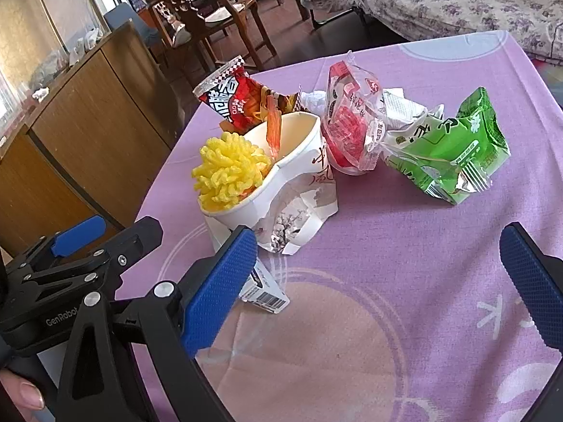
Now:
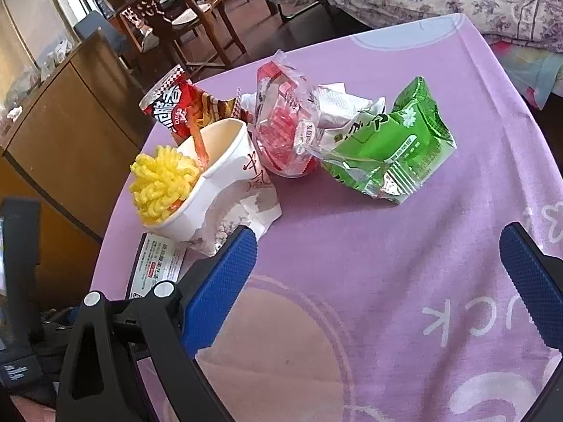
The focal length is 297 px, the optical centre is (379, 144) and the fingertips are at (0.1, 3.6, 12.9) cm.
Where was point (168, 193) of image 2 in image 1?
[243, 179]
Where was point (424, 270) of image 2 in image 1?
[479, 266]
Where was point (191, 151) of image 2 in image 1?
[260, 141]
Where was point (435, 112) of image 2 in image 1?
[493, 121]
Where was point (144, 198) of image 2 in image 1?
[216, 182]
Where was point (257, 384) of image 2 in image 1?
[301, 378]
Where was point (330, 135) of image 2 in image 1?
[392, 137]
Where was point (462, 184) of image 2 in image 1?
[513, 189]
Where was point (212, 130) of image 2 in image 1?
[285, 121]
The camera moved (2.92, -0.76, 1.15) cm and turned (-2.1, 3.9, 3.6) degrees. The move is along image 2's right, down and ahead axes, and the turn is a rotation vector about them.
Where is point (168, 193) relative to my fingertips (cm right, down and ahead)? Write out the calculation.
Same point in image 1: (243, 179)
Lens distortion: too large to triangulate
Estimated depth ≈ 11.6 cm
Right of the camera ≈ -10.2 cm
Down from the camera ≈ 2.4 cm
From the fingertips = (right, down, depth) − fingertips = (-10.2, 2.4, 11.6) − (0.1, 3.6, 12.9) = (-10.3, -1.2, -1.3) cm
Would closing now pinch that exact spot? no
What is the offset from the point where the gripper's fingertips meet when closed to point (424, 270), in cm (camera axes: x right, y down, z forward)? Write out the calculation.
Same point in image 1: (479, 266)
Lens distortion: too large to triangulate
Estimated depth ≈ 16.6 cm
Right of the camera ≈ 2.7 cm
Down from the camera ≈ 7.6 cm
From the fingertips = (right, down, depth) − fingertips = (2.7, 7.6, 16.6) − (0.1, 3.6, 12.9) = (2.6, 4.0, 3.7) cm
Would closing now pinch that exact spot? no
